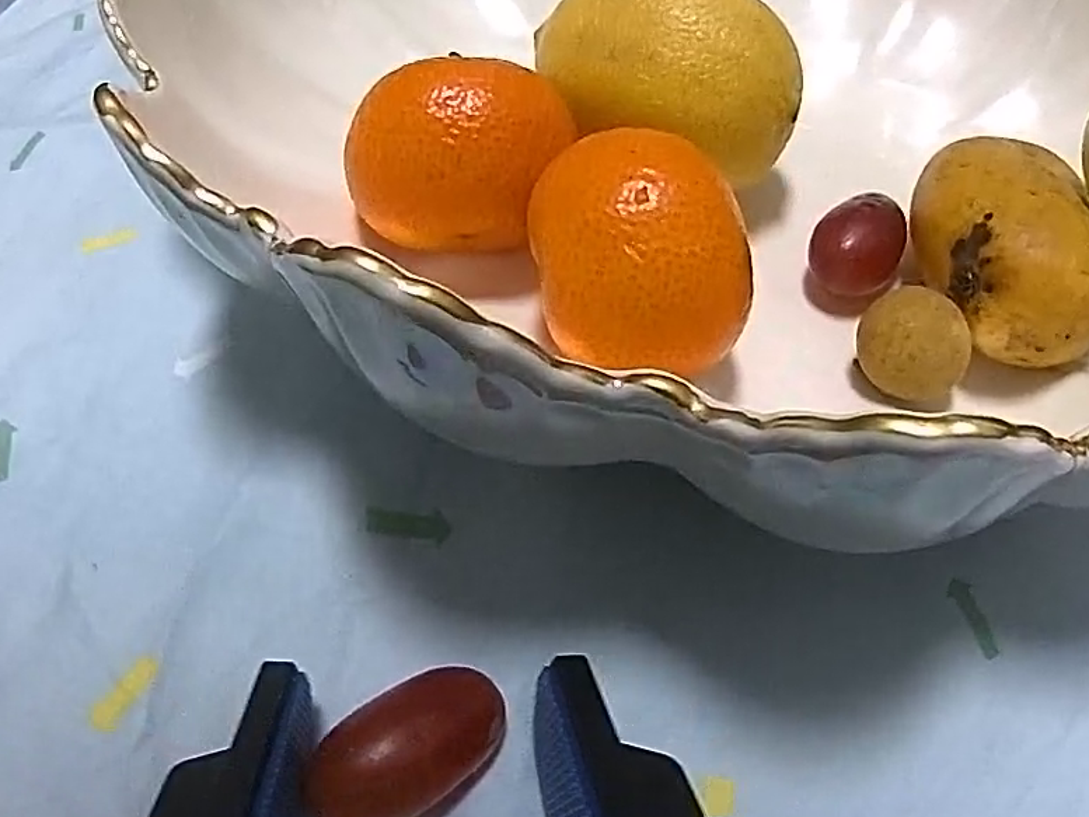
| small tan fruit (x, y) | <910, 345> |
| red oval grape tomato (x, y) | <405, 751> |
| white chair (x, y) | not visible |
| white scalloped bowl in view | yes |
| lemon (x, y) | <669, 69> |
